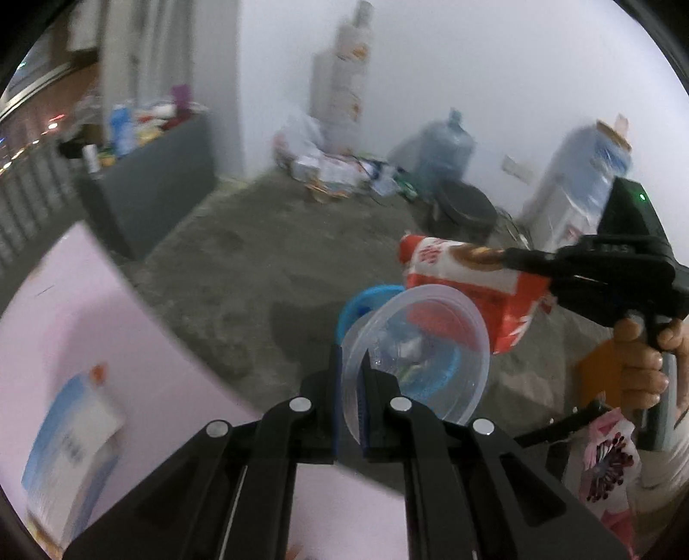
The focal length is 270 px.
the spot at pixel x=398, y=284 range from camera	85.8 cm
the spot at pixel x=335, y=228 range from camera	99.4 cm
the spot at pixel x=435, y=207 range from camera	97.7 cm
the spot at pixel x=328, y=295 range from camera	79.6 cm
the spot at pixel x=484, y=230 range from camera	87.7 cm
